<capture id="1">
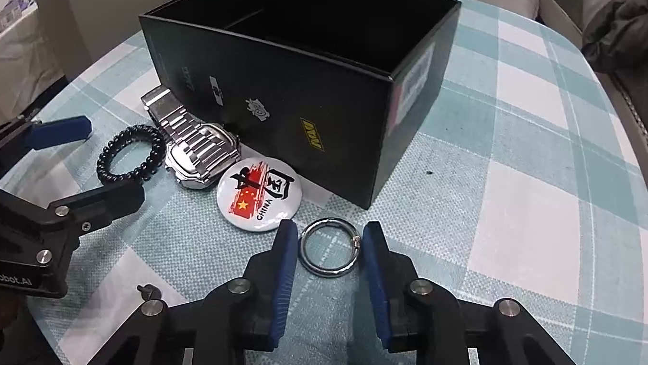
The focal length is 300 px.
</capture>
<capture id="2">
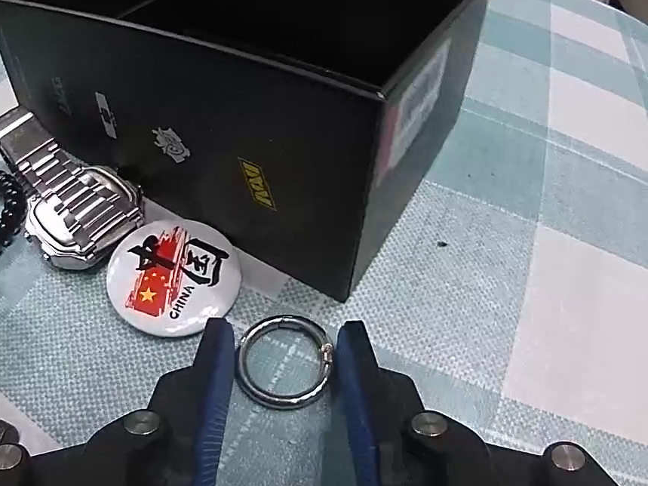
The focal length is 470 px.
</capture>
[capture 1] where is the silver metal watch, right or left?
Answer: Left.
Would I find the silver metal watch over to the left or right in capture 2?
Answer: Left.
